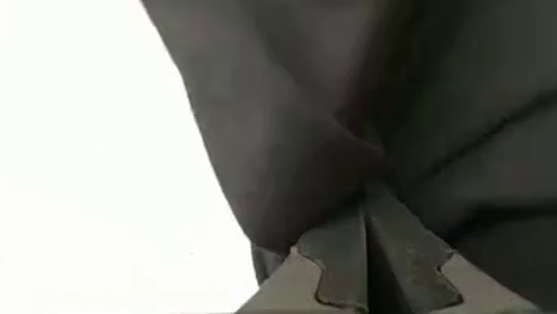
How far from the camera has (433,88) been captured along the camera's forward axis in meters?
0.11

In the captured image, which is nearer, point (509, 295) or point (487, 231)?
point (509, 295)

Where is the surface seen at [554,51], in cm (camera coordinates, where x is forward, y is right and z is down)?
(10.1, 5.8, -2.2)

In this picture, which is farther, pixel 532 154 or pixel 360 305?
pixel 532 154

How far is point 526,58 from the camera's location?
0.10 meters

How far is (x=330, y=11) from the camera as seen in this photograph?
0.361ft

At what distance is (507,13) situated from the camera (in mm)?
108

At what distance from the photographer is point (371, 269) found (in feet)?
0.27

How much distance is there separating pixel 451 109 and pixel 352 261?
2.13 inches

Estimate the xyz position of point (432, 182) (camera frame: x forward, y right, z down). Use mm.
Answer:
(110, 34, 6)

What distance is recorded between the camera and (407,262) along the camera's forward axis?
71mm

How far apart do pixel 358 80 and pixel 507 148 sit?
1.35 inches

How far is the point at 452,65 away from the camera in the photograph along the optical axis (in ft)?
0.37

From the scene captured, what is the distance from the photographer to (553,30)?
0.336ft

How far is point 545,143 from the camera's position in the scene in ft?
0.33

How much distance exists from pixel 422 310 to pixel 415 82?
67 mm

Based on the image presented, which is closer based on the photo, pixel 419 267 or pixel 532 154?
pixel 419 267

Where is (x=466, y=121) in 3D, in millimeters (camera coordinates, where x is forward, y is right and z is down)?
(108, 41, -8)

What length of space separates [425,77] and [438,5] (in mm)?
17

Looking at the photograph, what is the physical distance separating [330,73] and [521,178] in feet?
0.15
